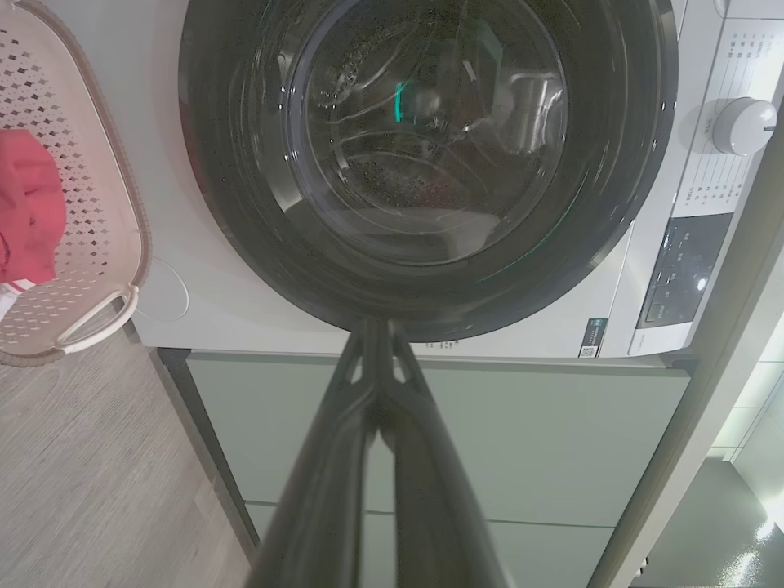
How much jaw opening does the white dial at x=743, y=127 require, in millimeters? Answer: 61 millimeters.
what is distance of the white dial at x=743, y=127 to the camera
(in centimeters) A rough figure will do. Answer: 39 centimeters.
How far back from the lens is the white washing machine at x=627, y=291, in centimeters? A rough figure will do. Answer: 52 centimeters.
